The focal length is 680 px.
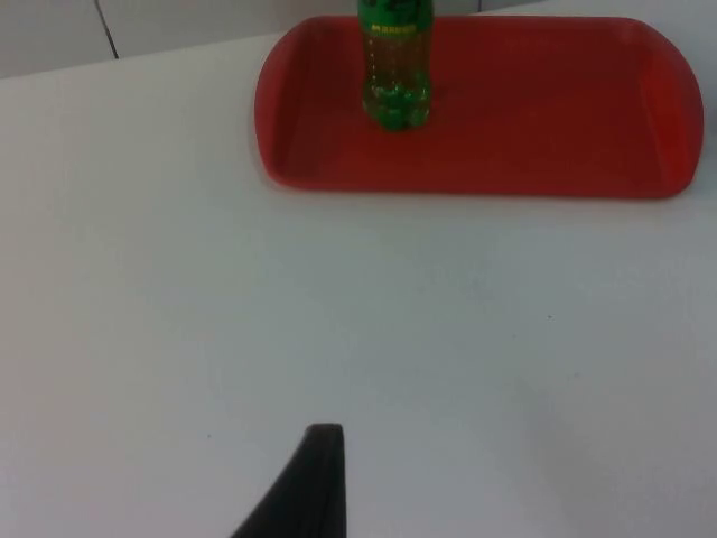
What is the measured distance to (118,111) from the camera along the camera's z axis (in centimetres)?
65.8

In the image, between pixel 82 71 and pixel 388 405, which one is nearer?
pixel 388 405

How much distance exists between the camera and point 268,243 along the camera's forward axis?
0.543m

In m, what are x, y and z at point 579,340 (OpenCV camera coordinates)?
(0.150, 0.041, 0.476)

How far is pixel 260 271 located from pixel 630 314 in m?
0.271

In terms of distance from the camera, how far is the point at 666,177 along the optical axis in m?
0.563

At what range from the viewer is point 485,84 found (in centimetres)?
65.7

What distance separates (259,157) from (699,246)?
1.202 feet

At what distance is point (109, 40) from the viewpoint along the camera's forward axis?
27.56 inches

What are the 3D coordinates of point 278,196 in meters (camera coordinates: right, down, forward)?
(-0.071, -0.071, 0.576)

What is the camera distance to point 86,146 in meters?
0.627

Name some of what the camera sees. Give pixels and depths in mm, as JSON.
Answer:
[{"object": "bottle", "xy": [394, 67], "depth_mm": 574}, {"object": "tray", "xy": [627, 135], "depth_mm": 603}]

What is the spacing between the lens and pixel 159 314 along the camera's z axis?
0.502m

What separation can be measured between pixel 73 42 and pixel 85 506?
48.1cm

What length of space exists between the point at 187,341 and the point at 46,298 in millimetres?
119

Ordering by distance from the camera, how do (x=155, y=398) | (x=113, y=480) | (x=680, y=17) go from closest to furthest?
(x=113, y=480), (x=155, y=398), (x=680, y=17)

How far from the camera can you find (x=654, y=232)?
1.759 feet

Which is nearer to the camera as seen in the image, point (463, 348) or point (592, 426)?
point (592, 426)
